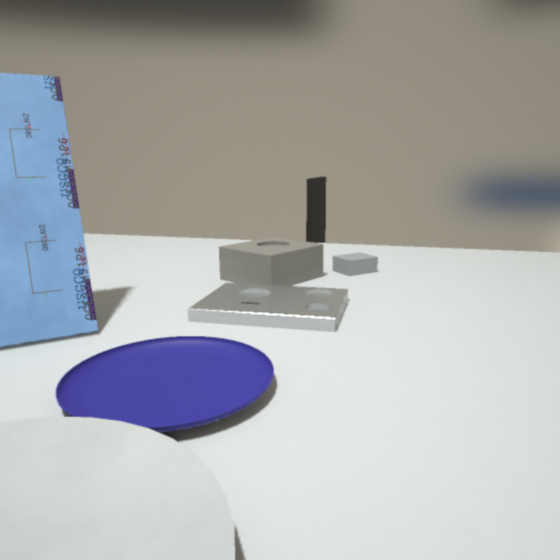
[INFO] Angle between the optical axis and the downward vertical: 76 degrees
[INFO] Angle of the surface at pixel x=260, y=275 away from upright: 0 degrees
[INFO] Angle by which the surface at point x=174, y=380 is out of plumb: 90 degrees
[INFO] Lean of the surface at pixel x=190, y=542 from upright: 71 degrees
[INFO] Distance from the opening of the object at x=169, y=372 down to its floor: 0.8 centimeters
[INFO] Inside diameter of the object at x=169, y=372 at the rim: 13.3 centimeters
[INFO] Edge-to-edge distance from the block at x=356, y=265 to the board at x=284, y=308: 10.9 centimeters
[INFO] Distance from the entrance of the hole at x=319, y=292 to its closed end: 0.4 centimeters
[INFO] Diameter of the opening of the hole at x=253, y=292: 3.6 centimeters
